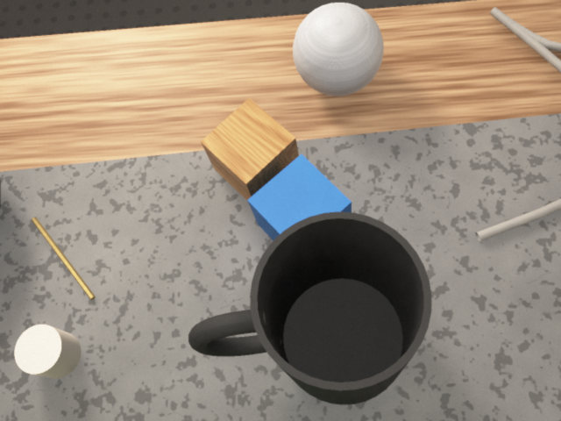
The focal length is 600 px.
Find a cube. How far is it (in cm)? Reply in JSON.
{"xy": [250, 148], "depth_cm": 34.3}
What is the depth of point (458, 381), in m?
0.323
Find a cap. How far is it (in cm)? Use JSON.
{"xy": [47, 352], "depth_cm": 32.7}
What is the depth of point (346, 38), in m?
0.347
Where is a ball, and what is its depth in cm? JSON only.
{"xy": [337, 49], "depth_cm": 34.8}
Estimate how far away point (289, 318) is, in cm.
34.1
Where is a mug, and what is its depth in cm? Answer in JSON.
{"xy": [330, 308], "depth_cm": 34.1}
